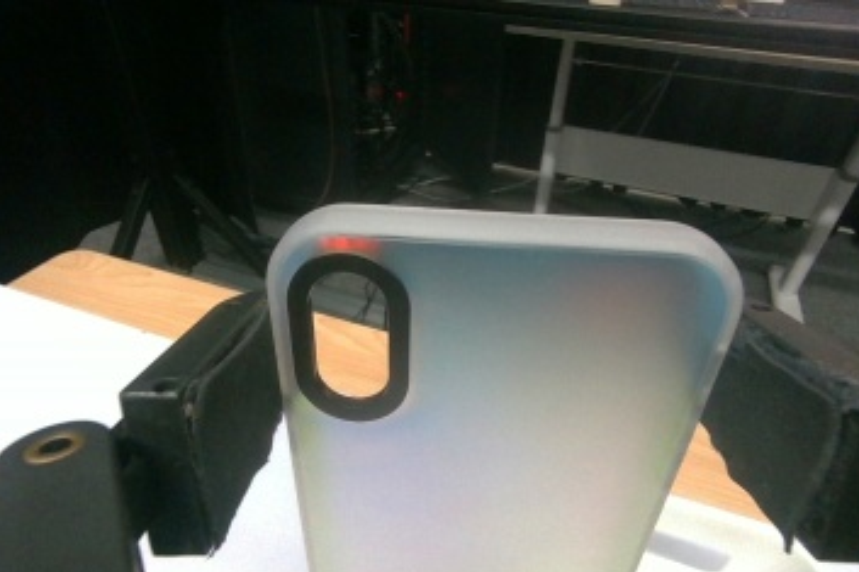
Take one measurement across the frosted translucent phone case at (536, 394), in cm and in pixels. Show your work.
Actual size ≈ 6.4 cm
Edge pixels: (285, 394), (706, 394)
Apparent size = 706 − 285 = 421 px
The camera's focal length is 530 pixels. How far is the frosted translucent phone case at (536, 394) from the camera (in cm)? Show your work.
Distance from the camera = focal length × actual size ÷ apparent size = 530 × 6.4 ÷ 421 = 8.1 cm
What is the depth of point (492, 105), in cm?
153.1
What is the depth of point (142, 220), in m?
1.427
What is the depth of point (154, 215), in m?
1.489
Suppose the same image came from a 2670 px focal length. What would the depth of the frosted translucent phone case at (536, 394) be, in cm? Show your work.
Distance from the camera = focal length × actual size ÷ apparent size = 2670 × 6.4 ÷ 421 = 40.6 cm
